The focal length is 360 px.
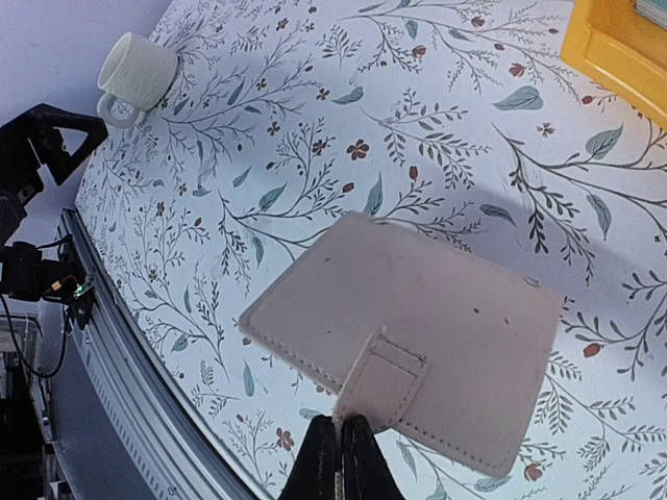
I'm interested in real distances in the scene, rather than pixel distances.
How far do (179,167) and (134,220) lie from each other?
0.11 m

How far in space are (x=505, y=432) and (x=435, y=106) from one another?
207mm

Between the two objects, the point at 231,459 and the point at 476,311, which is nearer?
the point at 476,311

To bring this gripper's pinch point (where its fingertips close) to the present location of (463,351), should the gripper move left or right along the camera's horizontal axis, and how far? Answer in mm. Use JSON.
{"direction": "right", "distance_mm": 43}

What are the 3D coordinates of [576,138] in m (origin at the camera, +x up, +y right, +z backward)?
(0.067, 0.148, -0.176)

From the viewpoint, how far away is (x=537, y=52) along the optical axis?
0.19 metres

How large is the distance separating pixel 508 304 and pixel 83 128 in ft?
0.90

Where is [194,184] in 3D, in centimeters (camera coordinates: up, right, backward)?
(6.7, -14.8, -35.0)

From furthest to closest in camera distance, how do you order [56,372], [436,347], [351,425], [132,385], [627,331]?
[56,372]
[132,385]
[627,331]
[436,347]
[351,425]

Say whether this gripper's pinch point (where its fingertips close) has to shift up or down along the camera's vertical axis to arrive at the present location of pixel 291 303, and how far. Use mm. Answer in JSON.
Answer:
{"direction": "up", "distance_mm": 32}

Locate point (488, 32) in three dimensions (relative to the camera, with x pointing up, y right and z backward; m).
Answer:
(0.159, 0.113, -0.212)

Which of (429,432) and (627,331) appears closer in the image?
(429,432)

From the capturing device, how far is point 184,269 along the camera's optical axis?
33.6 centimetres

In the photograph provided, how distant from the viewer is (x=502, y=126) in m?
0.20

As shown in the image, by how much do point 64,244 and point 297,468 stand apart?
685 millimetres

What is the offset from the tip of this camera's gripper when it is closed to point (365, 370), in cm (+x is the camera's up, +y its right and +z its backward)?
(1.6, 0.8, -0.8)

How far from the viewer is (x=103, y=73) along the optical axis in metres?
0.40

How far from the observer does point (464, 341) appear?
4.60 inches

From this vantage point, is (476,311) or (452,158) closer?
(476,311)

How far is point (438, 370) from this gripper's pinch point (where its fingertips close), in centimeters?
3.7

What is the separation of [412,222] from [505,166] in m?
0.07

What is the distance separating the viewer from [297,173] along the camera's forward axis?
0.28m

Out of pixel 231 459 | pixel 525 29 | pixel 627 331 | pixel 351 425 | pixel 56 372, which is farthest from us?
pixel 56 372

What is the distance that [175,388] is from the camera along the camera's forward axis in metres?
0.32

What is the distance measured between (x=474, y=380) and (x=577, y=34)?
0.19 meters

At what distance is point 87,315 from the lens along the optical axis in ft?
1.47

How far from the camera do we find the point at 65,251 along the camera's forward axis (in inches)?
20.58
